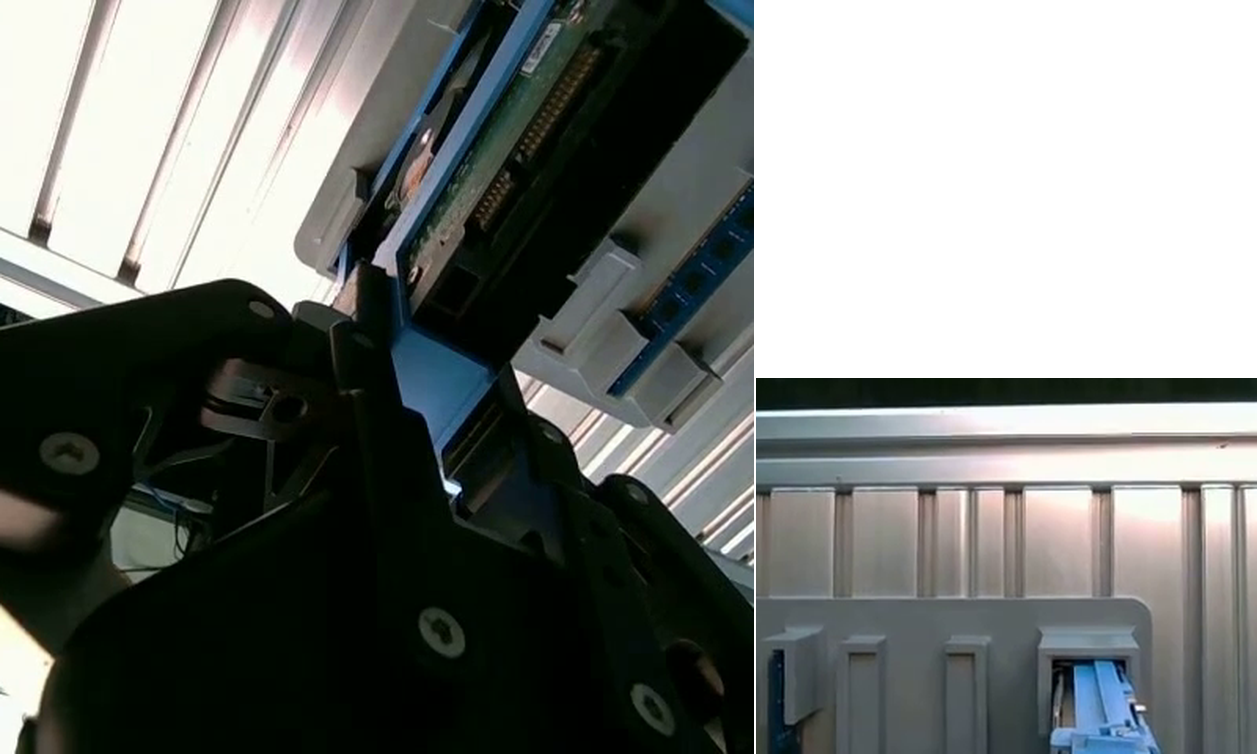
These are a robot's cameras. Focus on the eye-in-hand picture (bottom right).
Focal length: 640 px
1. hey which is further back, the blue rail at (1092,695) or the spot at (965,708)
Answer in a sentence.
The spot at (965,708) is further away.
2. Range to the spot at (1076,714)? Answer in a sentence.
I'd estimate 17.7 cm.
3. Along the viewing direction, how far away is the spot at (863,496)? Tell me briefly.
Looks like 27.9 cm.
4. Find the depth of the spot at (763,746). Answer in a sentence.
It's about 28.3 cm away.
